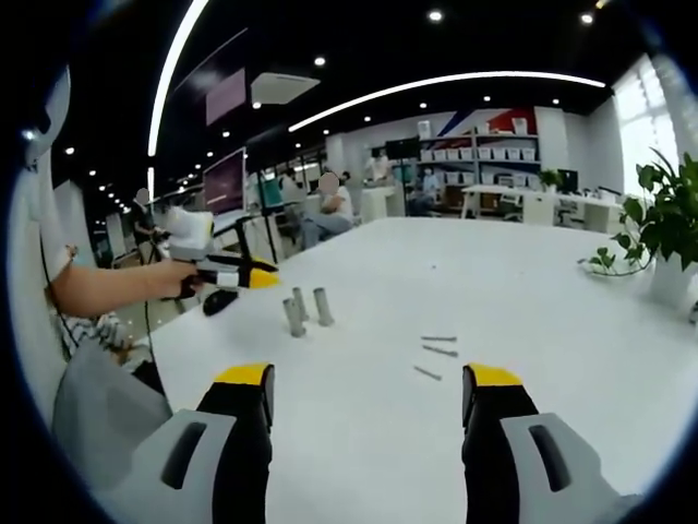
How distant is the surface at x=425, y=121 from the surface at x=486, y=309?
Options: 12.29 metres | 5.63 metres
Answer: 5.63 metres
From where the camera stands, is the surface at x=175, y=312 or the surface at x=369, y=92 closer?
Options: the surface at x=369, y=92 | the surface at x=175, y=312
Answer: the surface at x=175, y=312
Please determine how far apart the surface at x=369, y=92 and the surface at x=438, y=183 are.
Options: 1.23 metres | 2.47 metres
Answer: 2.47 metres
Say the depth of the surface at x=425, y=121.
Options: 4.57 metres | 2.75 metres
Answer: 4.57 metres
